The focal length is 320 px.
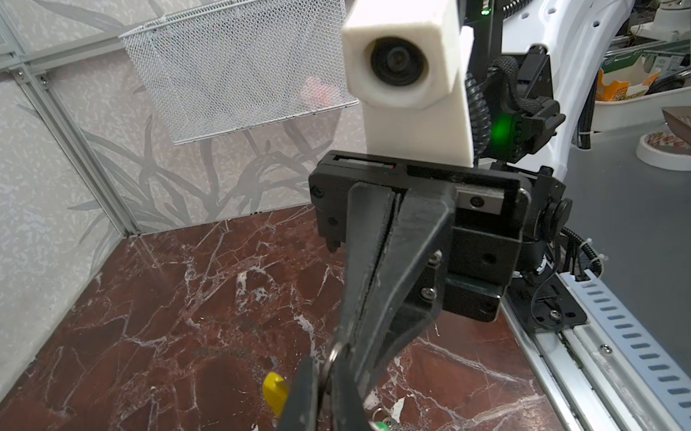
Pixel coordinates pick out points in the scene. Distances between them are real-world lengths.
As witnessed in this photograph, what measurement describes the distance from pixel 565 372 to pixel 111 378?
569 millimetres

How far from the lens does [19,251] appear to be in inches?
20.57

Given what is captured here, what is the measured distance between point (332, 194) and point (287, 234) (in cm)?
46.9

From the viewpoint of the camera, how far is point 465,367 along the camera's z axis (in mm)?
383

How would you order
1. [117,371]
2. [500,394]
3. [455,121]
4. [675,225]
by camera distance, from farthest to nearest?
[675,225], [117,371], [500,394], [455,121]

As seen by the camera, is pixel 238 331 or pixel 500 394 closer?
pixel 500 394

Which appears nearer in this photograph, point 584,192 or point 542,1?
point 542,1

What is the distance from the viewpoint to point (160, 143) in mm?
666

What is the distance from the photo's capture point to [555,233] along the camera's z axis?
380 mm

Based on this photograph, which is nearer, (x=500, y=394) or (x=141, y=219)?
(x=500, y=394)

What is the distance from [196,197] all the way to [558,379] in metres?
0.727

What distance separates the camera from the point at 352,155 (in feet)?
0.562

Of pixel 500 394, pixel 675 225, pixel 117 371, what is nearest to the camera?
pixel 500 394

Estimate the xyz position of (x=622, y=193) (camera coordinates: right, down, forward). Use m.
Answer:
(0.449, -0.037, 0.548)

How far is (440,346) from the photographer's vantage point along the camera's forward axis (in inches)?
16.00

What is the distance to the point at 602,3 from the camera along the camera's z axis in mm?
312

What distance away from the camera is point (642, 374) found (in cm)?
35.1

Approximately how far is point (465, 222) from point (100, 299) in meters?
0.668

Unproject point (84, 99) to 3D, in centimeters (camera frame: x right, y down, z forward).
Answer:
(-52.8, -22.1, 59.8)

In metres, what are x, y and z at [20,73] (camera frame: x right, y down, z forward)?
(-0.597, -0.244, 0.531)

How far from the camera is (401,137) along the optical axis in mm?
151

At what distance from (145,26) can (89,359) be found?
49.9 centimetres

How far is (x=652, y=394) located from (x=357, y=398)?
0.406m
